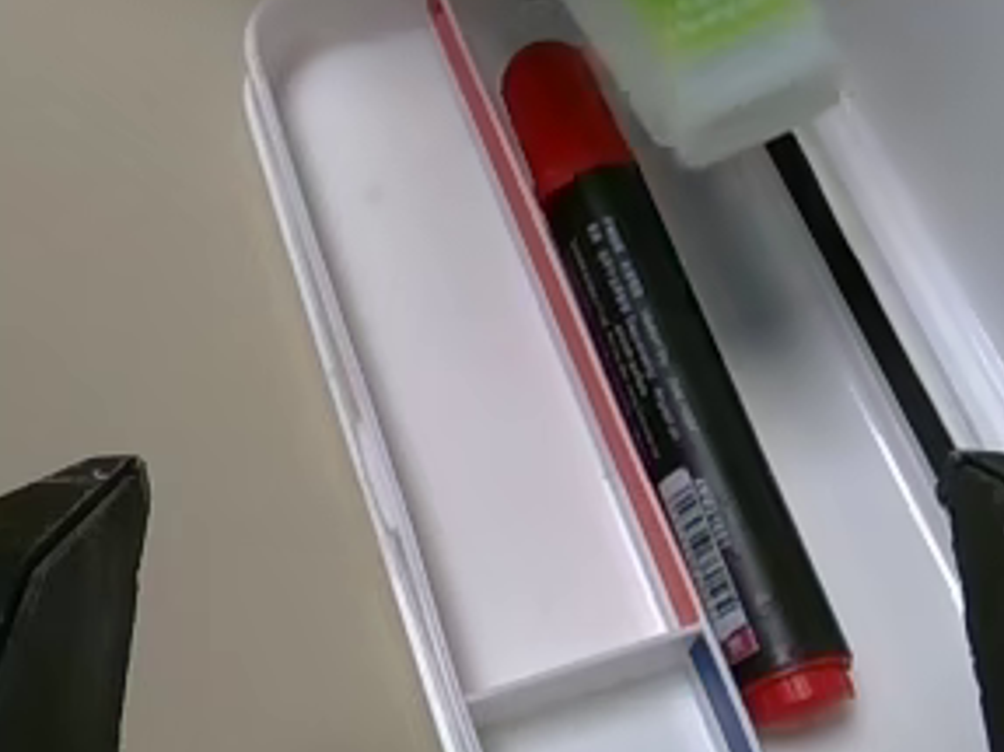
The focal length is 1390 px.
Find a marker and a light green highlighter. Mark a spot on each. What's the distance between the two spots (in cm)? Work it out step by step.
Marker: at (753, 575), depth ≈ 19.3 cm
Light green highlighter: at (690, 8), depth ≈ 17.4 cm
Difference in the image plane ≈ 7.5 cm
Depth difference = 19.3 − 17.4 = 1.9 cm
Straight-line distance = √(difference in the image plane² + depth difference²) = √(7.5² + 1.9²) = 7.7 cm
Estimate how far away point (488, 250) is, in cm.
23.6
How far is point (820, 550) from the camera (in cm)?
21.0
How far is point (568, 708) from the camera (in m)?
0.199
